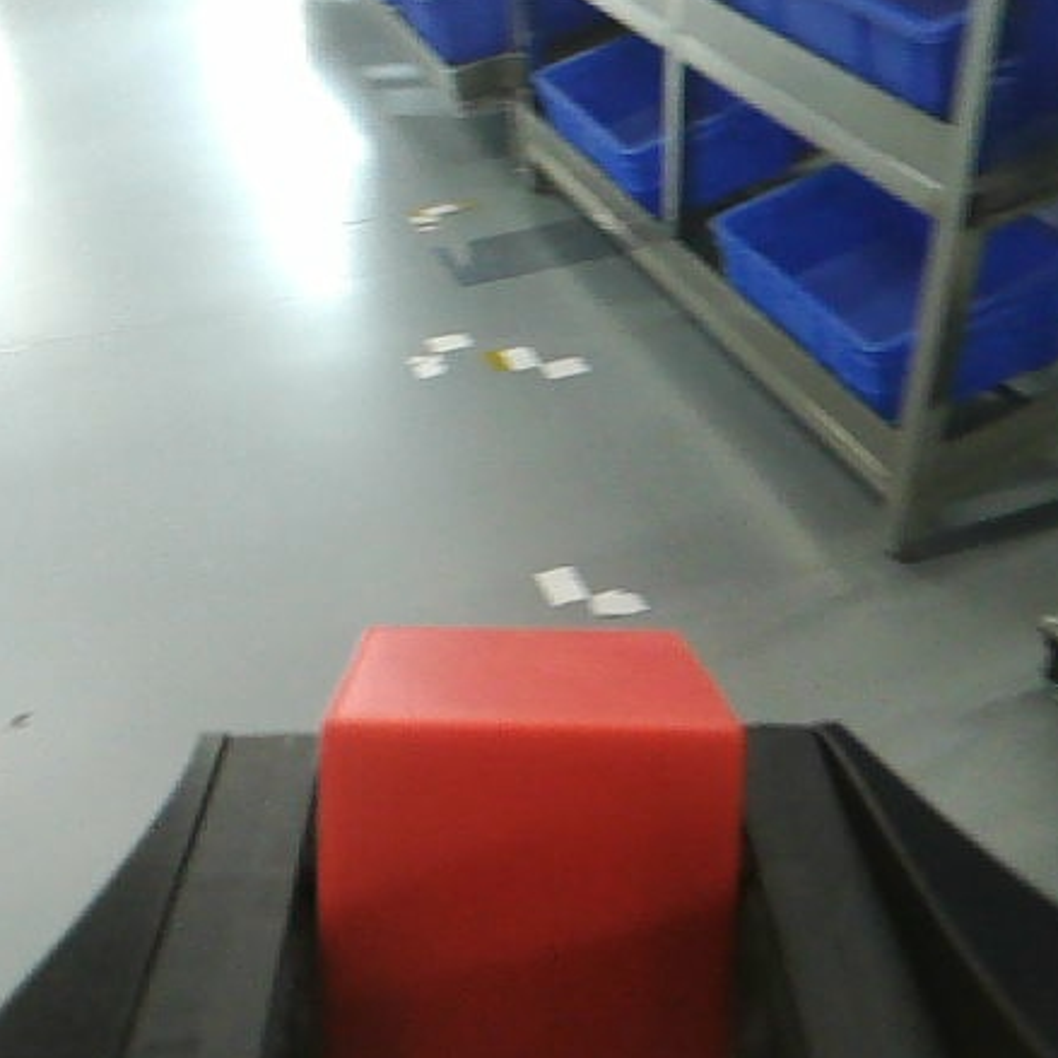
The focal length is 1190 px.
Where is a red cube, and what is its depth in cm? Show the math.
Location: (529, 789)
Edge pixels: (319, 866), (738, 866)
Apparent size = 738 − 319 = 419 px
True size ≈ 3.3 cm
Depth = focal length × true size ÷ apparent size = 1190 × 3.3 ÷ 419 = 9.4 cm
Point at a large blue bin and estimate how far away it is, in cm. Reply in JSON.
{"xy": [883, 8], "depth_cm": 128.3}
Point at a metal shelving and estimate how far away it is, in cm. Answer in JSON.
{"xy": [926, 463], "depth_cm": 150.2}
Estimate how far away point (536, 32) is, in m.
2.371
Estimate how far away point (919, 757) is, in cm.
134.4
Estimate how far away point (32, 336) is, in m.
2.112
